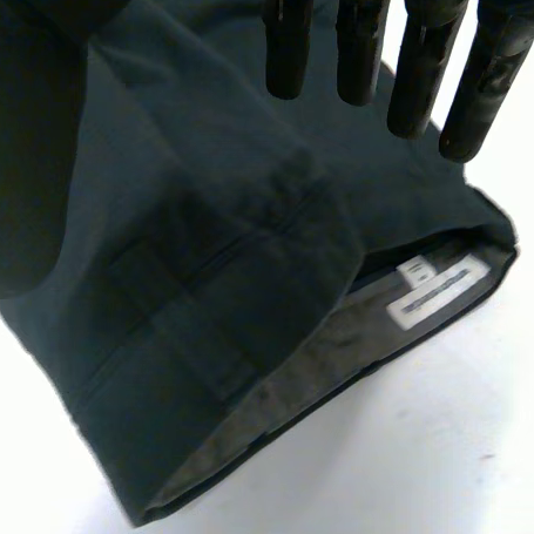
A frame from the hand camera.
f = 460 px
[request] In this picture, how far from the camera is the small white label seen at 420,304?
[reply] 10.3 inches.
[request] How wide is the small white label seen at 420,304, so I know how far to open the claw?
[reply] 0.7 inches.
